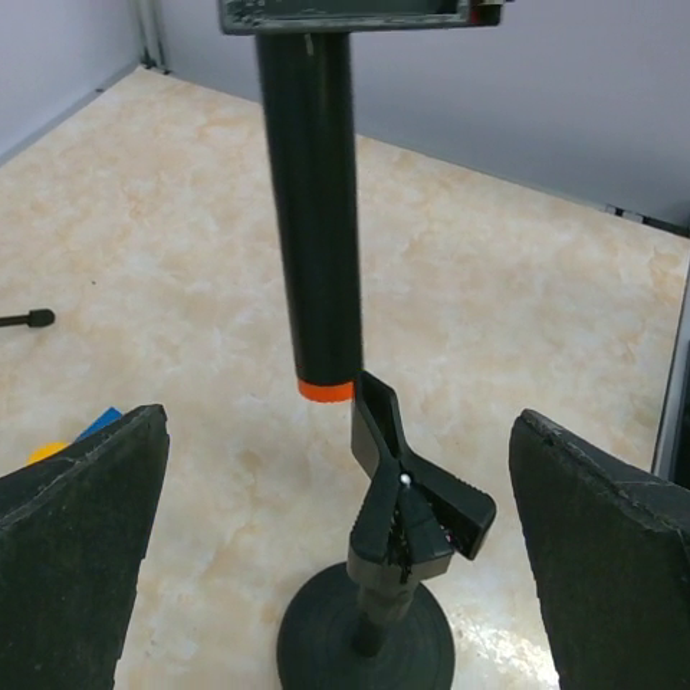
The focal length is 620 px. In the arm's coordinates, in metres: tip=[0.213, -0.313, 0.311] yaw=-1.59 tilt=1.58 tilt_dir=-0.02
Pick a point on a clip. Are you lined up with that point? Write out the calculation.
Clip: pixel (404, 476)
Going straight down, the gripper lands: below the image
Offset right in the image: about 0.026 m
Offset up in the image: about 0.023 m
Image right, in the arm's axes = (cos(yaw), sin(yaw)) = (cos(-1.59), sin(-1.59)) = (-0.019, -1.000)
Image up, in the arm's axes = (-sin(yaw), cos(yaw)) = (1.000, -0.019)
Move = offset right * image right + offset up * image up = 0.026 * (-0.019, -1.000) + 0.023 * (1.000, -0.019) = (0.023, -0.026) m
Goal = tip + move = (0.213, -0.313) + (0.023, -0.026) = (0.236, -0.339) m
Distance to move = sqrt(0.023^2 + (-0.026)^2) = 0.035 m
Lined up (within 0.02 m)? 0.035 >= 0.02, so no
